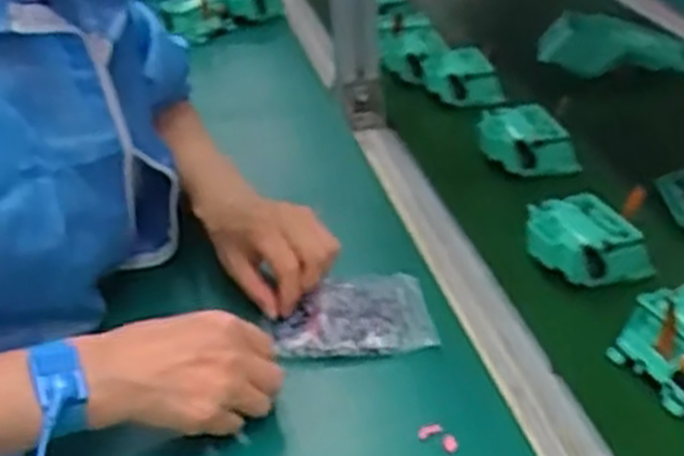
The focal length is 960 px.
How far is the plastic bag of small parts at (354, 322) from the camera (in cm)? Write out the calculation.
Edges: (268, 327), (429, 313)
Real size: about 11.6 cm
Size in the image = sqrt((429 - 268)^2 + (327 - 313)^2) = 162 px
Distance from the camera = focal length * real size / size in the image = 960 * 11.6 / 162 = 68.7 cm
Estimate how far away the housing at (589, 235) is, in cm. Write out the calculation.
Edges: (525, 240), (645, 240)
Real size: about 9.2 cm
Size in the image = 645 - 525 = 120 px
Distance from the camera = focal length * real size / size in the image = 960 * 9.2 / 120 = 73.6 cm
